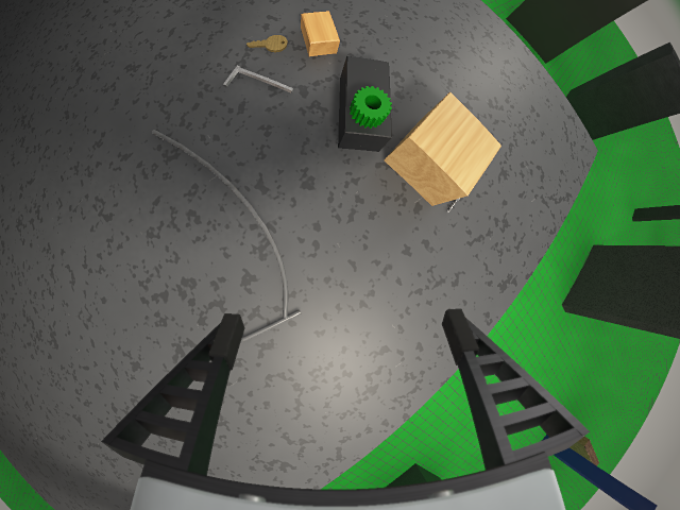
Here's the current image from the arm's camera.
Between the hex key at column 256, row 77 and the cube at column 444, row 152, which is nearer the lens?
cube

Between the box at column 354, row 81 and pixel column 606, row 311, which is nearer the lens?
box at column 354, row 81

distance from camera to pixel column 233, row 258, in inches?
9.2

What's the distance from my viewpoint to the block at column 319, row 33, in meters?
0.216

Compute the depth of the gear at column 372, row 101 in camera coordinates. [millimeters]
202

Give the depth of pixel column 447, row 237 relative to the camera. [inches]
10.4

